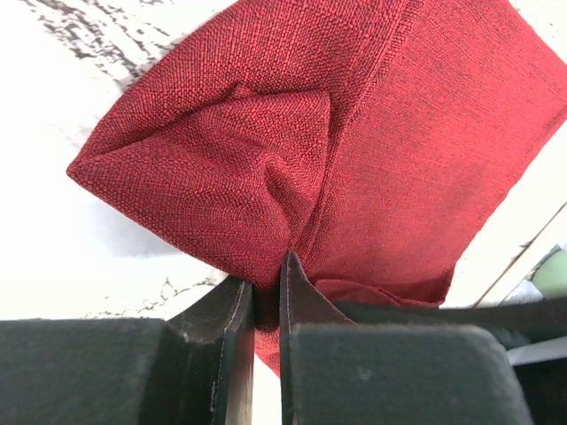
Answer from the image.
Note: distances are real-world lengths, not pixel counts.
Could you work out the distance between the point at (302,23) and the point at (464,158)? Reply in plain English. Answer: Looks like 139 mm.
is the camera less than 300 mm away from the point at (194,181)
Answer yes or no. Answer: yes
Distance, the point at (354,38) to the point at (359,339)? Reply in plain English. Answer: About 116 mm.
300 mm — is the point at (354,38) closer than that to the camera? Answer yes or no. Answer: yes
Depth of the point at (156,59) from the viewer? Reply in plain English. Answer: 98 mm from the camera.
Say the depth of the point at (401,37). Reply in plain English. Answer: About 130 mm from the camera.
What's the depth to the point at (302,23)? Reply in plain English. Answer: That's 109 mm.
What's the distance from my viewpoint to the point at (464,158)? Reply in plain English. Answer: Roughly 203 mm.
